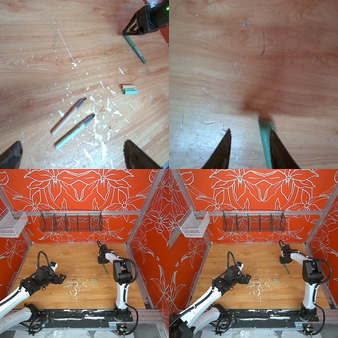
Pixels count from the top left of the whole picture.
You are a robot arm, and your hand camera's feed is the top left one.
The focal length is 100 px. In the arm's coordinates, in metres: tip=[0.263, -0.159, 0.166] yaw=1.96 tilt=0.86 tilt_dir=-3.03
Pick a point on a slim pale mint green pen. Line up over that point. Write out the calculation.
Slim pale mint green pen: at (73, 132)
Where the gripper would land: (49, 135)
Gap right in the picture ~ 0.053 m
Gap up in the picture ~ 0.006 m
Picture right, in the arm's axes = (cos(yaw), sin(yaw)) = (cos(1.96), sin(1.96)) = (-0.379, 0.925)
Picture up, in the arm's axes = (-sin(yaw), cos(yaw)) = (-0.925, -0.379)
Move = gap right * picture right + gap up * picture up = 0.053 * (-0.379, 0.925) + 0.006 * (-0.925, -0.379) = (-0.026, 0.047) m
New position = tip + move = (0.263, -0.159) + (-0.026, 0.047) = (0.237, -0.112) m
Length of the move = sqrt((-0.026)**2 + 0.047**2) = 0.054 m
Lined up to begin with (within 0.02 m)? 0.054 >= 0.02, so no
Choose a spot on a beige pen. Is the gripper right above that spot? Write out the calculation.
Beige pen: at (68, 117)
Where the gripper would land: (49, 135)
Gap right in the picture ~ 0.040 m
Gap up in the picture ~ 0.038 m
Picture right, in the arm's axes = (cos(yaw), sin(yaw)) = (cos(1.96), sin(1.96)) = (-0.379, 0.925)
Picture up, in the arm's axes = (-sin(yaw), cos(yaw)) = (-0.925, -0.379)
Move = gap right * picture right + gap up * picture up = 0.040 * (-0.379, 0.925) + 0.038 * (-0.925, -0.379) = (-0.050, 0.023) m
New position = tip + move = (0.263, -0.159) + (-0.050, 0.023) = (0.213, -0.136) m
Length of the move = sqrt((-0.050)**2 + 0.023**2) = 0.055 m
Lined up (within 0.02 m)? 0.055 >= 0.02, so no
